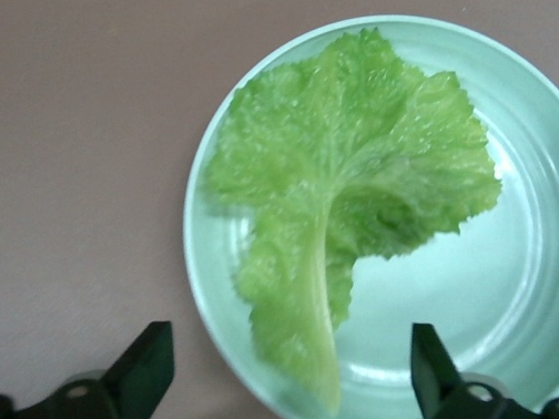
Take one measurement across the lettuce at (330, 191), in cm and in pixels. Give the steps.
True size ~ 14.0 cm
Edge pixels: (247, 301), (422, 72)
Apparent size = sqrt((422 - 247)**2 + (301 - 72)**2) = 288 px
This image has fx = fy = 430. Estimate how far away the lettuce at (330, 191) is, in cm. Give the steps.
Depth = focal length * true size / apparent size = 430 * 14.0 / 288 = 20.9 cm
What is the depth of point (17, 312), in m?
0.198
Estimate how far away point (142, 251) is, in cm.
20.7
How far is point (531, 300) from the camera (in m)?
0.209
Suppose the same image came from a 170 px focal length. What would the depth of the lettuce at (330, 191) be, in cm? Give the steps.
Depth = focal length * true size / apparent size = 170 * 14.0 / 288 = 8.3 cm
